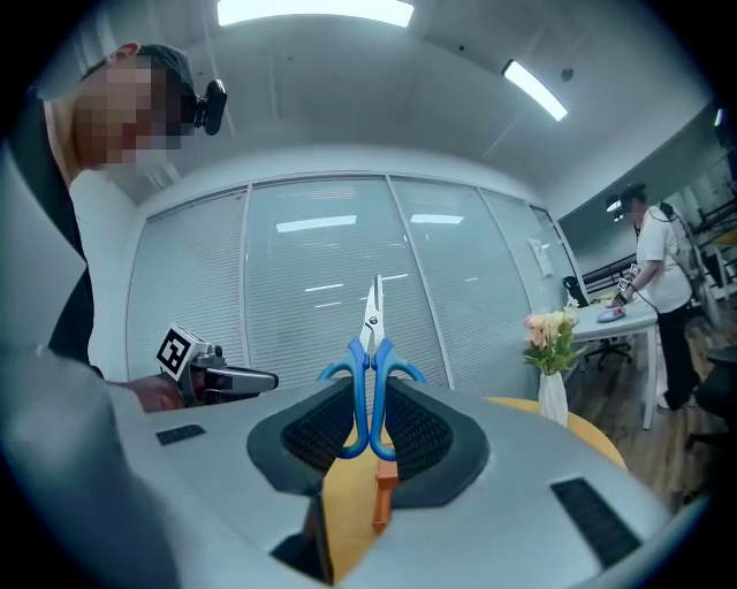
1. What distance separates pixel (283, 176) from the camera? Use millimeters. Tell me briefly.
Approximately 1103 mm.
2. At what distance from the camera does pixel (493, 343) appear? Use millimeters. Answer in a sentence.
That's 1087 mm.
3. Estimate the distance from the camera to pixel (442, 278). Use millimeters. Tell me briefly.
1138 mm.
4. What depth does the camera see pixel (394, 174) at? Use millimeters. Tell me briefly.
Depth: 1314 mm.
